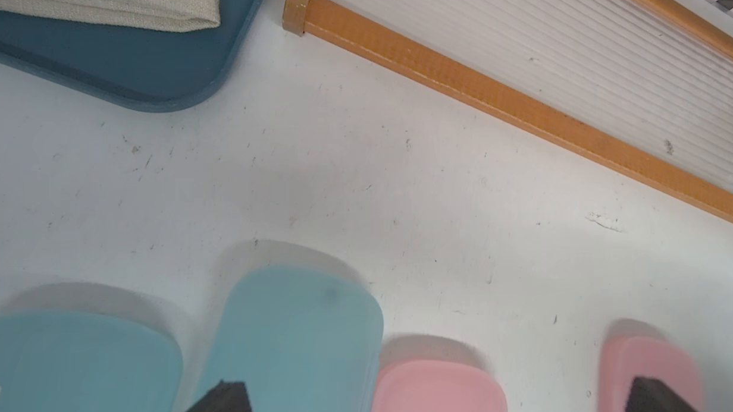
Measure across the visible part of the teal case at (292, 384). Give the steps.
Physical size ≈ 8.1 cm
Opposite edges: (204, 366), (370, 400)
Size in pixels = √((370 − 204)² + (400 − 366)²) = 169 px
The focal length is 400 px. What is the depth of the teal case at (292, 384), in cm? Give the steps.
Distance = focal length × physical size ÷ size in pixels = 400 × 8.1 ÷ 169 = 19.2 cm
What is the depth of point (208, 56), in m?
0.225
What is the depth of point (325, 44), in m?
0.261
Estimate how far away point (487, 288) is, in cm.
25.4
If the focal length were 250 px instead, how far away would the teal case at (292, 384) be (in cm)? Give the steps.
Distance = focal length × physical size ÷ size in pixels = 250 × 8.1 ÷ 169 = 12.0 cm
